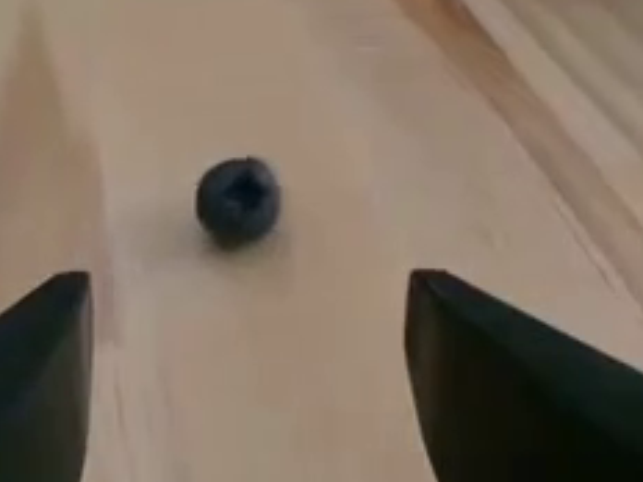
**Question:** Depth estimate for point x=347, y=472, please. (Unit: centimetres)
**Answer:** 13.4 cm.

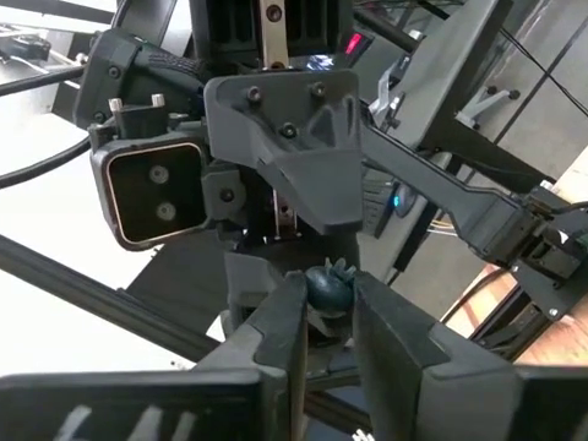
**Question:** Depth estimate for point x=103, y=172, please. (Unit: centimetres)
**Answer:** 16.0 cm.

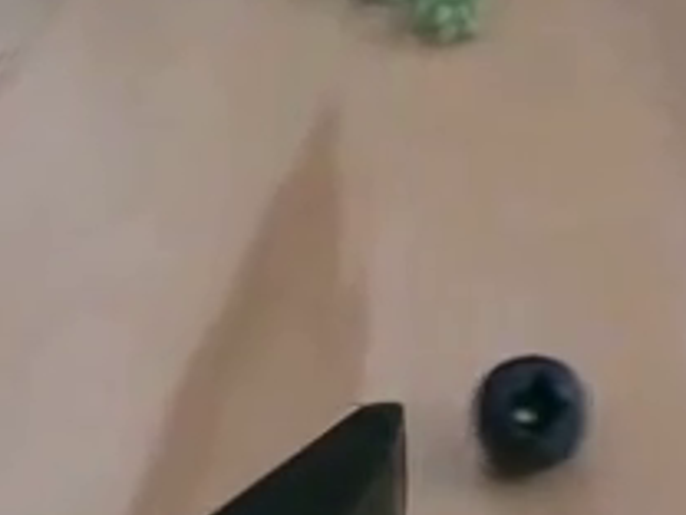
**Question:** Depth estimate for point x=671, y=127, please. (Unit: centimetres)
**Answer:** 20.3 cm.

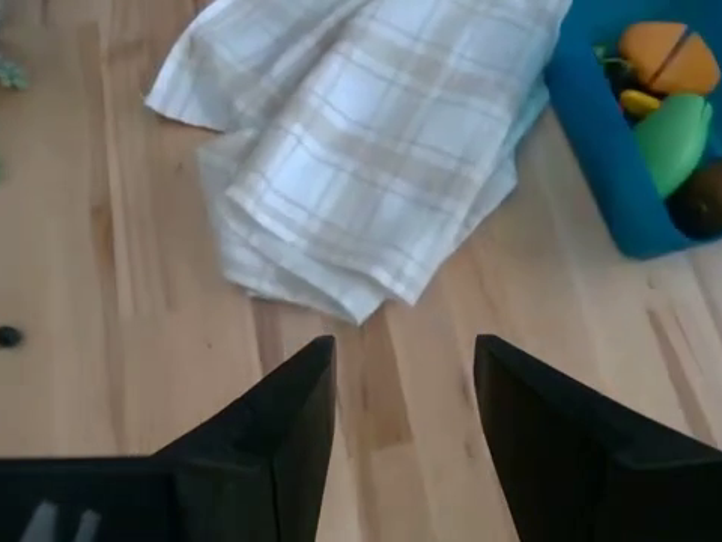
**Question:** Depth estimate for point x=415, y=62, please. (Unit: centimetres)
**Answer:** 35.6 cm.

